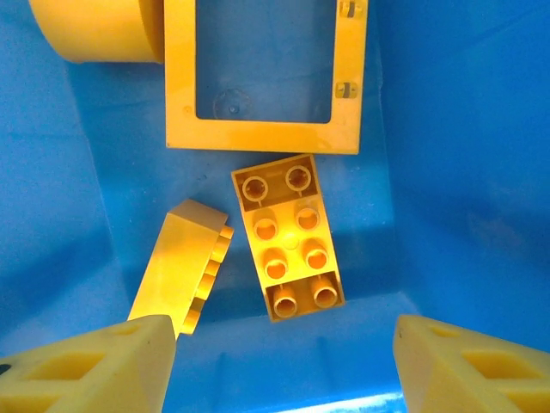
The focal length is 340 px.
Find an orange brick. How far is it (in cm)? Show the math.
Position in the image: (288, 250)
Endpoints: (272, 163), (308, 312)
Size in pixels = sqrt((308 - 272)^2 + (312 - 163)^2) = 153 px
Actual size: about 6.1 cm
Depth = focal length * actual size / size in pixels = 340 * 6.1 / 153 = 13.6 cm
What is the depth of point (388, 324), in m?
0.15
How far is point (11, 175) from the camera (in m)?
0.10
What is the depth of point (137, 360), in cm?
7.2
